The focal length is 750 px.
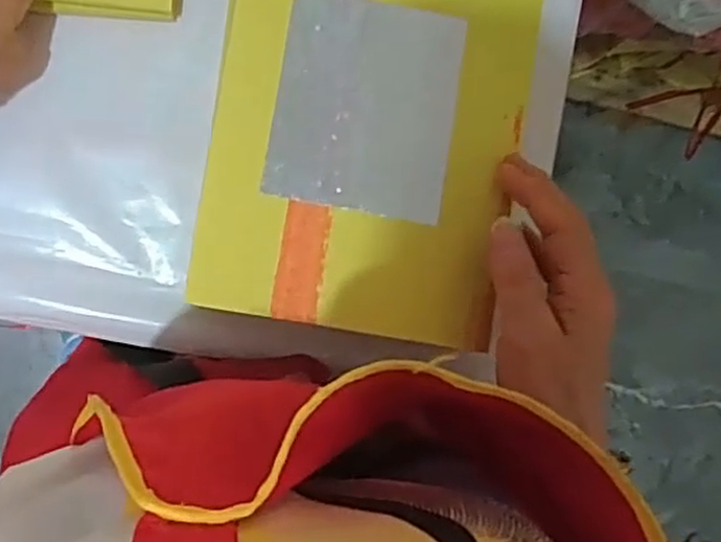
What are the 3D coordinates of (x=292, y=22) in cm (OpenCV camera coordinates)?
(-3.4, -12.3, 36.1)

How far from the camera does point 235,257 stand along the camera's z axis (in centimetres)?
35.7

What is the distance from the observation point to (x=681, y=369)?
149.7 cm

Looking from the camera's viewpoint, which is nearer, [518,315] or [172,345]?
[518,315]

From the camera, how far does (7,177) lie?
39.8cm

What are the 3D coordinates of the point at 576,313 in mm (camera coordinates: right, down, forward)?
(95, 18, 347)

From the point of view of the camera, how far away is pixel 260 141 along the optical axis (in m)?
0.36

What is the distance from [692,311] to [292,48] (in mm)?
1306

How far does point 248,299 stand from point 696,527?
4.624 ft

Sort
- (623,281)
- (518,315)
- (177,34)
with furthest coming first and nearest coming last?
(623,281) → (177,34) → (518,315)

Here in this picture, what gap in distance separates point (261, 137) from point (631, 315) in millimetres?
1319

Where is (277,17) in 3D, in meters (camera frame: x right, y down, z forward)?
(-0.041, -0.125, 0.360)

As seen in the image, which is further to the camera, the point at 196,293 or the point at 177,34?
the point at 177,34

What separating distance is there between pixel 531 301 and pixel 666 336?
4.125ft

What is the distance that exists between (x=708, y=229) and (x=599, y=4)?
957 mm

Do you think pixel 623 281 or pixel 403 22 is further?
pixel 623 281

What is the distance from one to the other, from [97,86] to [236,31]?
10.3 centimetres

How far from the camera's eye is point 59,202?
1.342 ft

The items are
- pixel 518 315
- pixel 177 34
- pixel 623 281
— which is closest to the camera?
pixel 518 315

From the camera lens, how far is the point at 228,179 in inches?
14.03

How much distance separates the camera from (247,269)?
358mm

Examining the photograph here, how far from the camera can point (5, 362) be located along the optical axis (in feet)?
4.03

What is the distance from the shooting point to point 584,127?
4.752 ft
